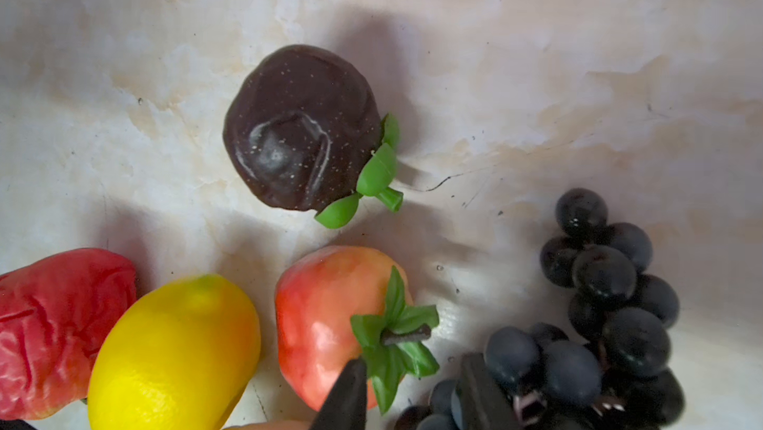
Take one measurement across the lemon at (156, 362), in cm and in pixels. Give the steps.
True size ≈ 6.0 cm
Endpoints: (108, 333), (232, 408)
Apparent size = √((232 − 108)² + (408 − 333)²) = 145 px
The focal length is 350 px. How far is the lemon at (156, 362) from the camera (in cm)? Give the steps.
Depth = focal length × true size / apparent size = 350 × 6.0 / 145 = 14.5 cm
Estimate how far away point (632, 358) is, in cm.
10.6
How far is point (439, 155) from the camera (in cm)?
16.2
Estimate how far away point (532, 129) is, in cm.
15.0
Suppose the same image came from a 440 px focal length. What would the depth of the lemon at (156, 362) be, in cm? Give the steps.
Depth = focal length × true size / apparent size = 440 × 6.0 / 145 = 18.2 cm
